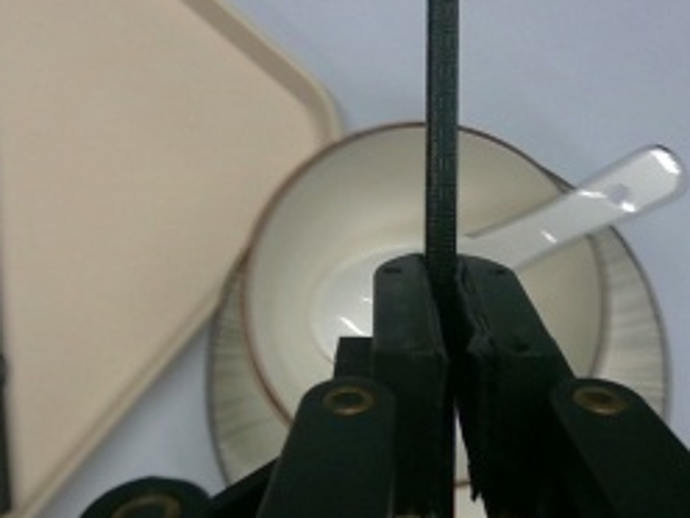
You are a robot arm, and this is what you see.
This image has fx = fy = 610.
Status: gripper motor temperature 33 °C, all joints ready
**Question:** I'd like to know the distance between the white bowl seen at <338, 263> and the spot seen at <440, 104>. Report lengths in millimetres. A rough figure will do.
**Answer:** 139 mm

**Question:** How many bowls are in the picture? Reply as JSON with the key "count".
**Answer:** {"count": 1}

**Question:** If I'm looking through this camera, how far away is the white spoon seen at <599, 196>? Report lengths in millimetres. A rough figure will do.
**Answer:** 186 mm

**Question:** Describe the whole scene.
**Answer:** A cream bowl with a brown rim sits on a plate on a pale surface, with a shiny white spoon resting in it. A beige tray with rounded corners lies to the left. In front, a black gripper holds a thin, dark, upright object.

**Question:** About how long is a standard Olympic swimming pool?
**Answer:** A standard Olympic swimming pool is 50 metres long.

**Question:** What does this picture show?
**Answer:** A black gripper holds a long dark stick-like object above a bowl with a spoon in it, which sits on a plate beside a beige tray.

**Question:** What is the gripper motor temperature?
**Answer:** 33 °C

